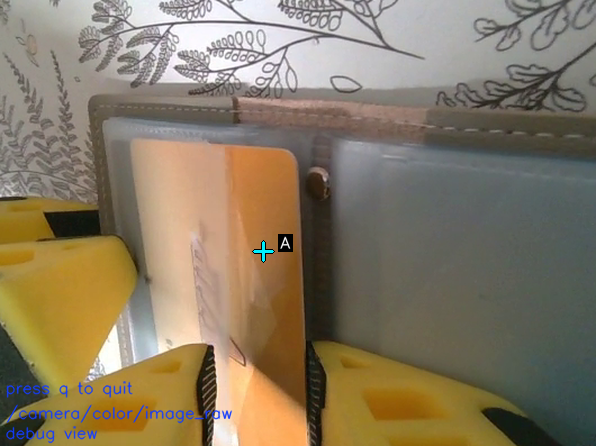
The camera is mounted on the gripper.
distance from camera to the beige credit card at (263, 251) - 88 millimetres
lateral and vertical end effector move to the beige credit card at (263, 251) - 1 millimetre to the right, 24 millimetres up
